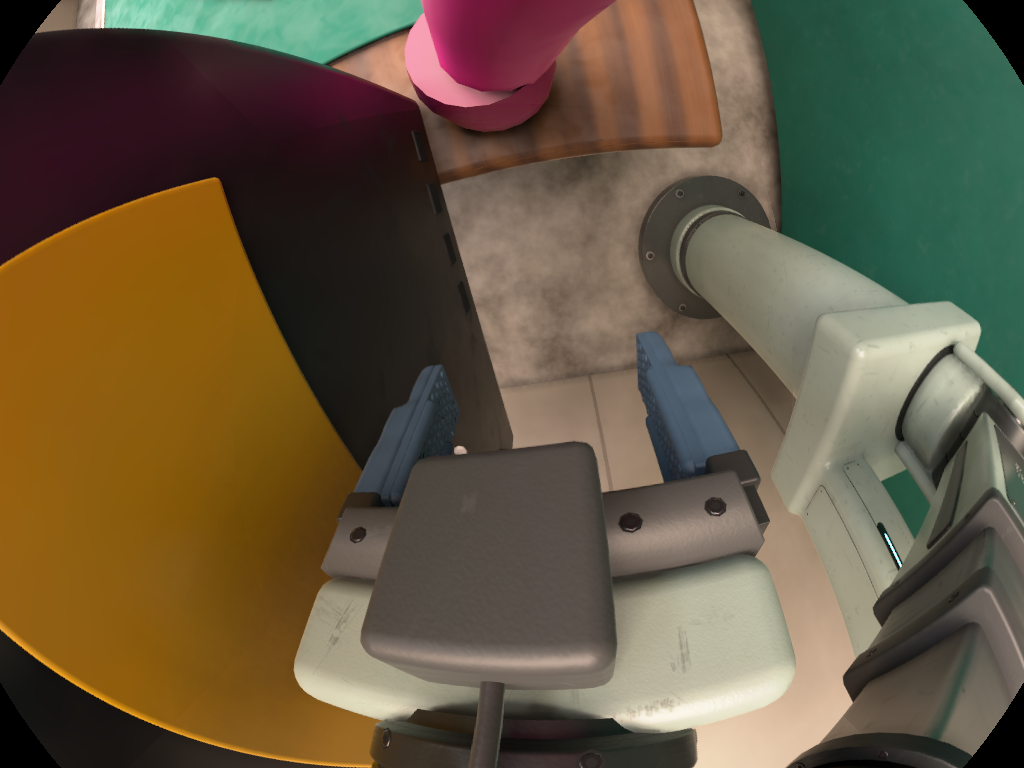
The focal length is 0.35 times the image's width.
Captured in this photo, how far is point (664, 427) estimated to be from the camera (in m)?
0.111

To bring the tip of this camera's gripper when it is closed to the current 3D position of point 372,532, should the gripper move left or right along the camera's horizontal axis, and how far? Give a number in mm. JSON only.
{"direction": "left", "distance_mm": 46}

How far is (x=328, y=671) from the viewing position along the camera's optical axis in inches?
1.77

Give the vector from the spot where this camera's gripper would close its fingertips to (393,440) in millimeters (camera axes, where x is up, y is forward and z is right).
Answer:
(-23, -40, -54)

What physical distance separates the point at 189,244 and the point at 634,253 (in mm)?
1127

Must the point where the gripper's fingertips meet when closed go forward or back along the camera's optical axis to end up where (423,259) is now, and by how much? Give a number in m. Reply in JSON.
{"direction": "forward", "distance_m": 0.085}

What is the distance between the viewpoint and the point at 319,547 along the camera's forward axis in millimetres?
101

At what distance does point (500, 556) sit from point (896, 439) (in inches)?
23.24

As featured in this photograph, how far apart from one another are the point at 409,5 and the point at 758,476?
0.433 meters

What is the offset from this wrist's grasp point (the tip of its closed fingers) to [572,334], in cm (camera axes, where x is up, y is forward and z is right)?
(16.5, 104.1, 19.3)

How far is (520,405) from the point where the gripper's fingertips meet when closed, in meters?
1.069

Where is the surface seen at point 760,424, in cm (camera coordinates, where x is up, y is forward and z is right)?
(-12.0, 87.6, 73.5)

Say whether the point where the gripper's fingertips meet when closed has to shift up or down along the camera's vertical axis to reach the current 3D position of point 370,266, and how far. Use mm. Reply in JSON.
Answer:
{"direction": "up", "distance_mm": 57}

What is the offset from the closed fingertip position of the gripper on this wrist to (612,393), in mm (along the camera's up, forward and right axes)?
(-36, 1006, 323)

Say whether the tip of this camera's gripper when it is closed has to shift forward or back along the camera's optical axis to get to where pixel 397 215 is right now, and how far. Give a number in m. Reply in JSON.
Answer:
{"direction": "forward", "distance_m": 0.047}

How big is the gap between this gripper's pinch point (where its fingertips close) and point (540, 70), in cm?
18.8

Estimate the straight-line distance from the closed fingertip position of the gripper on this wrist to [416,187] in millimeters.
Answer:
191

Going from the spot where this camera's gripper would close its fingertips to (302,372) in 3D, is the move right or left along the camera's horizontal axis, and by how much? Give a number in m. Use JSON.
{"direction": "left", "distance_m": 0.088}

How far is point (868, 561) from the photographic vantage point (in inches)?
7.99

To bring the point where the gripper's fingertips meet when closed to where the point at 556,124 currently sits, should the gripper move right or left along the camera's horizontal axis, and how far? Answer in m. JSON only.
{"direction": "right", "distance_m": 0.029}
